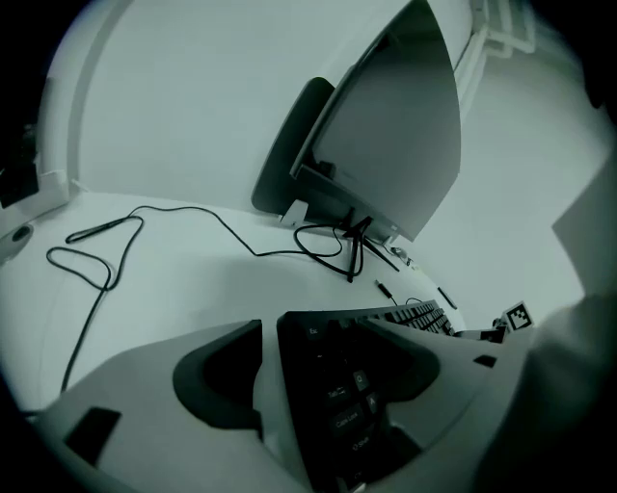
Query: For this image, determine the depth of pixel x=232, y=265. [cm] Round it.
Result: Roughly 15cm from the viewpoint.
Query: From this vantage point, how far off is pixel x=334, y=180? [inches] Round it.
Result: That's 6in.
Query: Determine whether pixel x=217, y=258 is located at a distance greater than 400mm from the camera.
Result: no
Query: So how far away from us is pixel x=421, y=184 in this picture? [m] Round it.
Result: Its depth is about 0.28m.
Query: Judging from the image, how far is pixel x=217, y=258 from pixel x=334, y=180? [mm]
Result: Around 162mm, point to point.
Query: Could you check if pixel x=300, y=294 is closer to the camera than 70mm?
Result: no
